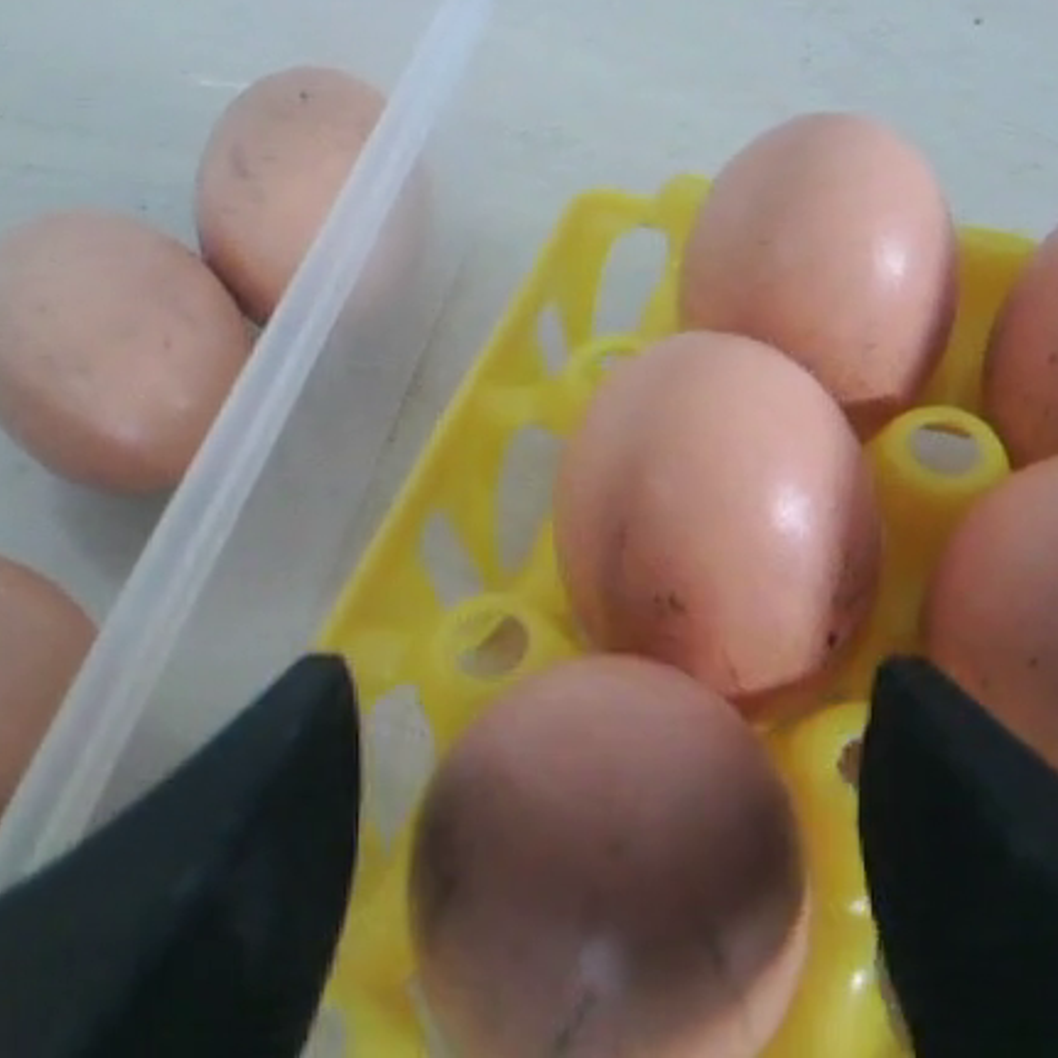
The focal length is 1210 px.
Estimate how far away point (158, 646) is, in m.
0.143
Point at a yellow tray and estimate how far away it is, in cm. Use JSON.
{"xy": [489, 641], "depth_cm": 14.8}
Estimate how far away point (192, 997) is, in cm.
7.6
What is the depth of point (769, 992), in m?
0.109
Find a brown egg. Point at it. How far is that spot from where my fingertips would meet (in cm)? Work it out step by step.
Where the fingertips would meet: at (616, 738), depth ~ 12.0 cm
Brown egg: at (607, 860), depth ~ 10.7 cm
Ahead = object depth - fingertip depth = 10.7 - 12.0 = -1.3 cm
Right of the fingertips ~ -0.1 cm
Down from the fingertips ~ 0.7 cm
Straight-line distance = sqrt(ahead**2 + right**2 + down**2) = sqrt((-1.3)**2 + (-0.1)**2 + 0.7**2) = 1.5 cm
